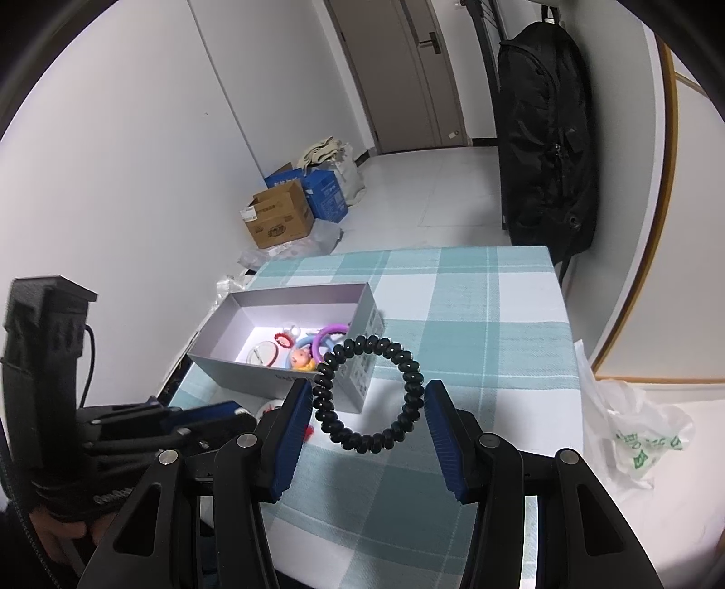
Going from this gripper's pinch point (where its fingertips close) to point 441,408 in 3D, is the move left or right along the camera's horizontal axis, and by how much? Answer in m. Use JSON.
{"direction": "right", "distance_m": 0.025}

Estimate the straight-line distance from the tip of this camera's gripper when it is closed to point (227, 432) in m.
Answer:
0.089

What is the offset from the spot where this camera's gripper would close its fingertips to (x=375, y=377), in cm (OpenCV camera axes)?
(0.5, 2.0, 11.6)

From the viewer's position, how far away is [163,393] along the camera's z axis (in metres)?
0.837

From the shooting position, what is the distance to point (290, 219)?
3.632ft

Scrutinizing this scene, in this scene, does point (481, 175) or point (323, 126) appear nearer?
point (481, 175)

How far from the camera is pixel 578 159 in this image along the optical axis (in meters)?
0.277

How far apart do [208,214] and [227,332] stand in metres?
0.971

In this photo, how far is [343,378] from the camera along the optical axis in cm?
19.4

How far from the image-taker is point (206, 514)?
0.572 feet

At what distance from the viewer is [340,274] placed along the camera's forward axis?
376 mm

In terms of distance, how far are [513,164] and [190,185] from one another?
1.133 metres

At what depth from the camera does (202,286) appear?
1020mm

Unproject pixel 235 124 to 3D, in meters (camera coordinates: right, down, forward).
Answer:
(-0.647, -0.919, 1.011)

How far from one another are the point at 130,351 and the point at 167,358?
0.561ft

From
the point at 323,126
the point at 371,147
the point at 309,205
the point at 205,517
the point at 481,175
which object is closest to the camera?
the point at 205,517

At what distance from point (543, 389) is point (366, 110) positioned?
2.619 m

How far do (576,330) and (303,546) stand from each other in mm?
609

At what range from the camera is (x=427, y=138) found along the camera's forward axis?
2073 millimetres

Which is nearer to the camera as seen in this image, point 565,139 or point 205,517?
point 205,517

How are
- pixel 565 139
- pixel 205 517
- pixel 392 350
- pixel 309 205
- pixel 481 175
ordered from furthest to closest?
pixel 481 175 > pixel 309 205 > pixel 565 139 > pixel 205 517 > pixel 392 350

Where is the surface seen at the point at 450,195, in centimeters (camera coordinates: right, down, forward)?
(44.2, -64.6, 137.5)

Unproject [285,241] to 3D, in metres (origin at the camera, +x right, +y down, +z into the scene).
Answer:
(-0.374, -0.324, 1.177)

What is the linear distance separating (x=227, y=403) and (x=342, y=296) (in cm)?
14.4

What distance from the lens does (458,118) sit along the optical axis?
5.980 feet

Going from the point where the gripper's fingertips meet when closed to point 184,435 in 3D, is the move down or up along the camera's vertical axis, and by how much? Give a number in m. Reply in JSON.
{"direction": "down", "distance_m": 0.027}
